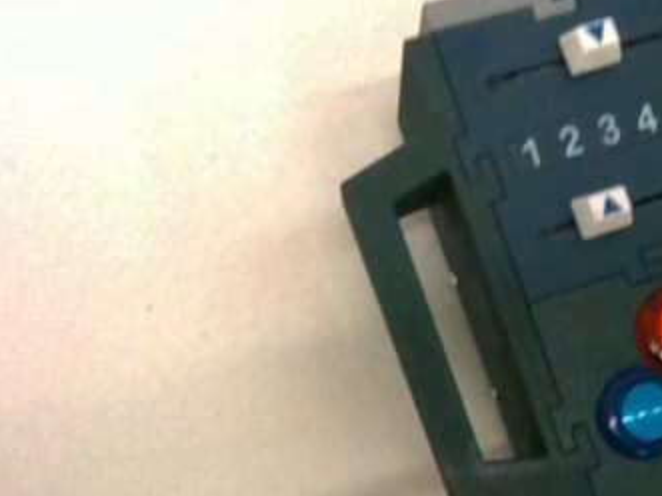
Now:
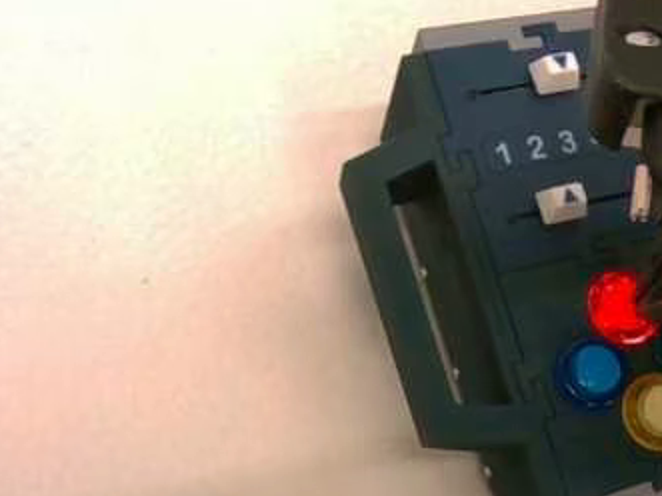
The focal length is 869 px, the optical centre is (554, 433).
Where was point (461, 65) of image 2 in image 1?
[476, 45]
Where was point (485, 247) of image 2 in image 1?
[512, 271]
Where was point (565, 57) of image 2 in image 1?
[601, 26]
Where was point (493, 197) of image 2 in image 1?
[520, 207]
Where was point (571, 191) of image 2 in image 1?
[612, 198]
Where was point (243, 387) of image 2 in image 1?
[262, 418]
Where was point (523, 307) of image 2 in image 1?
[559, 340]
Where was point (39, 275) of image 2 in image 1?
[35, 309]
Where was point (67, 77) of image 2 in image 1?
[44, 77]
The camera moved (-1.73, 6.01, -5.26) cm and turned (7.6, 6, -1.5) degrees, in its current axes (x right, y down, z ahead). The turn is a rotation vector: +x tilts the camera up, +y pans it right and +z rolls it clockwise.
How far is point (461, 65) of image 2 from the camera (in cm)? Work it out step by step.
In image 1: (476, 45)
Lens distortion: small
Without the rotation = (476, 45) rotated by (-7.6, -6, 1.5) degrees = (397, 169)
Shift in y = 169 - 65 = 104 px
Pixels from centre = 169 - 433 = -264 px
Depth = (focal length * move down - pixels from centre * move ahead) / shift = (869 * 6.01 - (-264) * (-5.26)) / 104 = (5222.69 - 1388.64) / 104 = 3834.05 / 104 = 36.9 cm
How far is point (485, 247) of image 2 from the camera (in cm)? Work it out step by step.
In image 1: (512, 271)
Lens distortion: small
Without the rotation = (512, 271) rotated by (-7.6, -6, 1.5) degrees = (424, 385)
Shift in y = 385 - 247 = 138 px
Pixels from centre = 385 - 433 = -48 px
Depth = (focal length * move down - pixels from centre * move ahead) / shift = (869 * 6.01 - (-48) * (-5.26)) / 138 = (5222.69 - 252.48) / 138 = 4970.21 / 138 = 36.0 cm
